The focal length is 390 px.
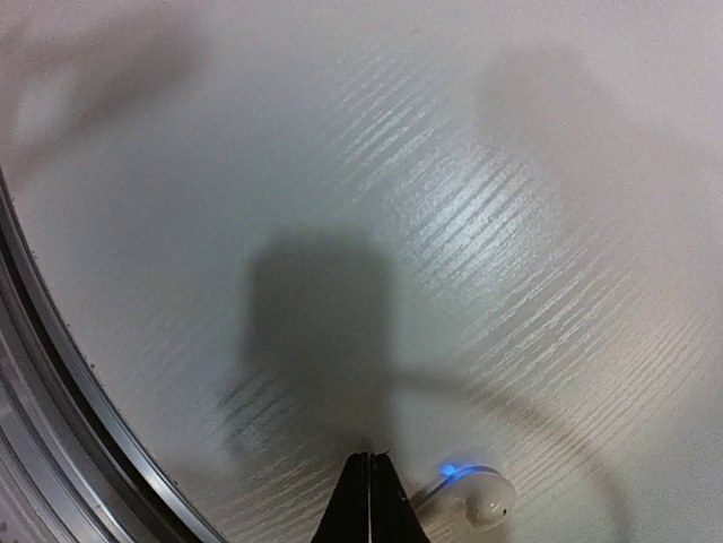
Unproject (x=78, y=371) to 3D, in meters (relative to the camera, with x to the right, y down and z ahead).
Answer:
(-0.099, 0.035, 0.105)

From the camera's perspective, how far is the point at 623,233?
0.09 metres

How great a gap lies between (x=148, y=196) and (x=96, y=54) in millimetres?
69

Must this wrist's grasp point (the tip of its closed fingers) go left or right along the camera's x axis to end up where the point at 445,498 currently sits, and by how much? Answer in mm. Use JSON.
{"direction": "right", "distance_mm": 22}

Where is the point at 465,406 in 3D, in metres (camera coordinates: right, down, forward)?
(0.027, 0.036, 0.094)

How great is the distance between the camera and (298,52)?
98 millimetres

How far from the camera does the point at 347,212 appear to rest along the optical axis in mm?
97

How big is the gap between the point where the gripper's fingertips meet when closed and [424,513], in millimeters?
23

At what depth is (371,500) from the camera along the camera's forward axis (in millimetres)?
73

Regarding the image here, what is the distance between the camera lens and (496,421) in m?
0.09

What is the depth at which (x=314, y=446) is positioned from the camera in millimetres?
98

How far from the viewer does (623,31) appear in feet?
0.29

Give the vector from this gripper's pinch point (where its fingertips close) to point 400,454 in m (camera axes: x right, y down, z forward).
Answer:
(0.009, -0.003, 0.002)

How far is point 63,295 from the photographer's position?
0.10 meters

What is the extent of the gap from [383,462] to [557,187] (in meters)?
0.08

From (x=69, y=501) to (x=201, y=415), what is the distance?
92 millimetres

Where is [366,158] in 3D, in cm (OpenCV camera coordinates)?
(0.1, -2.9, 9.6)

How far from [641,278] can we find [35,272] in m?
0.20

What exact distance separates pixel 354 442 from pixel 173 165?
0.09 meters

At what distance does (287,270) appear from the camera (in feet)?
0.32

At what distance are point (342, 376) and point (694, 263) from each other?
11.1 centimetres

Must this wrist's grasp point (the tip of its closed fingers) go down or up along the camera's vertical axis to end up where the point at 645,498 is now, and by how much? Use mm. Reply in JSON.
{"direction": "down", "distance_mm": 23}
